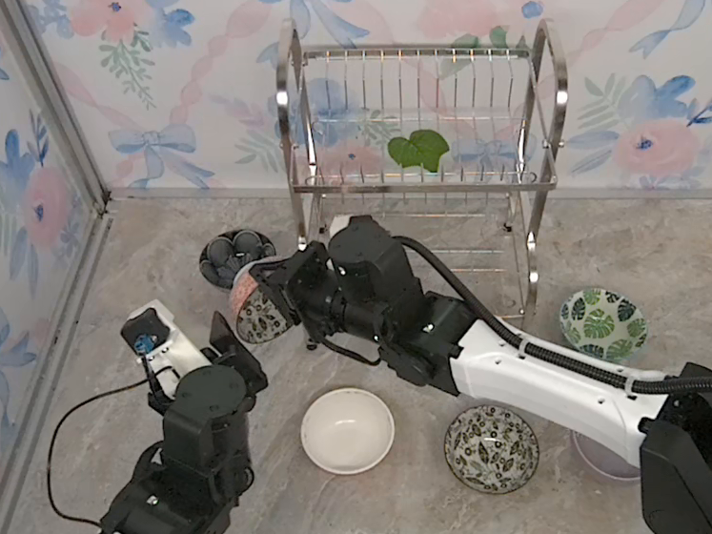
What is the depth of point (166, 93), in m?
1.113
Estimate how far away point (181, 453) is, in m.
0.571
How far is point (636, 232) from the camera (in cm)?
118.8
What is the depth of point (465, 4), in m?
1.002
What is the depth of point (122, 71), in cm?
107.9
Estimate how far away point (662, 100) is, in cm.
113.0
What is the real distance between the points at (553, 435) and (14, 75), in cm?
91.1
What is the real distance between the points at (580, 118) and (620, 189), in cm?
18.6
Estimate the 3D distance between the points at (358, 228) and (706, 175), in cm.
82.6
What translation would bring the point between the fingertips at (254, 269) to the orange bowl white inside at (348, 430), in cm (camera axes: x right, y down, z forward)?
9.8, 21.1, 12.1
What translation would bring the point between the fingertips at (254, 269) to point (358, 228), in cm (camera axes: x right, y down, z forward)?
12.6, -3.9, -14.7
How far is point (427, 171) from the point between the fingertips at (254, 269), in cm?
24.2
